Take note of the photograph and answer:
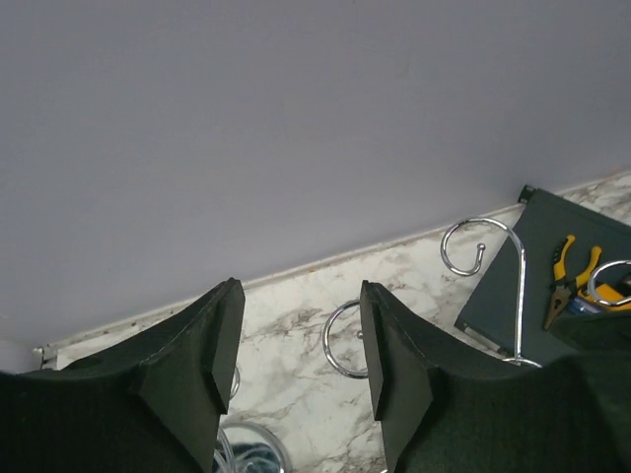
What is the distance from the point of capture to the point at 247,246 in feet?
1.970

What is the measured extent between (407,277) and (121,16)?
512 mm

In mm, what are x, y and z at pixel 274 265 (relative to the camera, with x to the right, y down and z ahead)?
(-75, 41, 660)

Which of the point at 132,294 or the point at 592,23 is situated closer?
the point at 592,23

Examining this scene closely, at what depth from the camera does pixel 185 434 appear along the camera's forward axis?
0.302ft

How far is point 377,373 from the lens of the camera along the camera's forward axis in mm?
126

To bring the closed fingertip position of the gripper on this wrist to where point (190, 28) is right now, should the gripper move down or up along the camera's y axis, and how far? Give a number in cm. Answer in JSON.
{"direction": "up", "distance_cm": 20.2}

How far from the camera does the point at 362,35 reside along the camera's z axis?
375 millimetres

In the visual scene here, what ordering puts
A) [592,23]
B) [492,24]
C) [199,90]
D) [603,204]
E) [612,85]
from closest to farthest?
[199,90] → [492,24] → [592,23] → [612,85] → [603,204]

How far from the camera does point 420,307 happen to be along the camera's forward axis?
60.9 cm

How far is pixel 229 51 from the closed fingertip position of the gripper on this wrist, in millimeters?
292

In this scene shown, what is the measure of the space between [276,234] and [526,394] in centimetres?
56.0

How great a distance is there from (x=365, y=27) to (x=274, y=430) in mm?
508

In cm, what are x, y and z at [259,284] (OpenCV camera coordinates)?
(-10.1, 7.4, 66.3)

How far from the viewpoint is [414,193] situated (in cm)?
60.7

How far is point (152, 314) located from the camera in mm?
656

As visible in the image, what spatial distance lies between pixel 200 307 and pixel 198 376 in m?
0.020

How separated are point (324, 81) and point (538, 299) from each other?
42.4cm

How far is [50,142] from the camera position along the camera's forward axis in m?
0.375

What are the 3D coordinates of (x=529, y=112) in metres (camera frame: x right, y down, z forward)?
(0.291, -0.177, 0.527)

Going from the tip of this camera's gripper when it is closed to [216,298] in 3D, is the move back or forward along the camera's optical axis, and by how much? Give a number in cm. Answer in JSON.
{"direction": "back", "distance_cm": 2.6}

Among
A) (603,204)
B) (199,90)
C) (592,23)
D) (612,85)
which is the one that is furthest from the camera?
(603,204)

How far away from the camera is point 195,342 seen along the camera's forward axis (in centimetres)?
9.9

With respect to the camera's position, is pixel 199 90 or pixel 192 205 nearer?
pixel 199 90

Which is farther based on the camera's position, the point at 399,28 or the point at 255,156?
the point at 255,156

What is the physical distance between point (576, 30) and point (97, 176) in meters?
0.563

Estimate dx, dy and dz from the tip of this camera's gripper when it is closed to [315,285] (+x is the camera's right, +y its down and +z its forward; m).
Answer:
(0.002, 0.055, 0.501)
